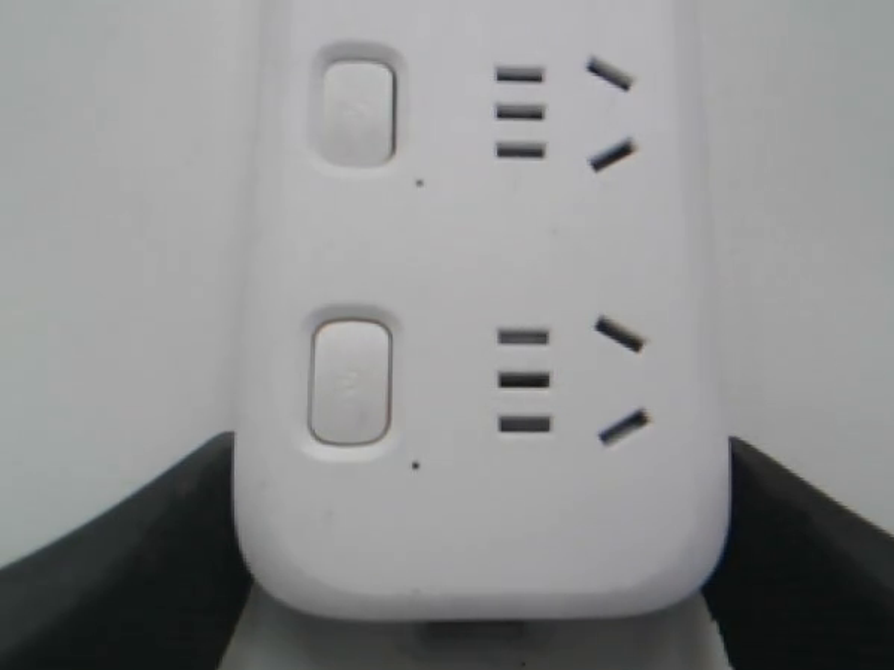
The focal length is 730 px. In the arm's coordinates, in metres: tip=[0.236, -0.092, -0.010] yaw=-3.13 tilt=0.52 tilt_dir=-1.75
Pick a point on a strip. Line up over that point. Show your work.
Strip: pixel (478, 297)
Where the gripper would land: (485, 520)
Gap right in the image ≈ -0.005 m
Gap up in the image ≈ 0.032 m
Image right, in the arm's axes = (cos(yaw), sin(yaw)) = (cos(-3.13), sin(-3.13)) = (-1.000, -0.012)
Image up, in the arm's axes = (-sin(yaw), cos(yaw)) = (0.012, -1.000)
Move = gap right · image right + gap up · image up = -0.005 · (-1.000, -0.012) + 0.032 · (0.012, -1.000) = (0.005, -0.032) m
Goal = tip + move = (0.236, -0.092) + (0.005, -0.032) = (0.241, -0.124) m
Length of the move = √(0.005² + (-0.032)²) = 0.032 m
Lined up to begin with (within 0.02 m)? 0.032 ≥ 0.02, so no
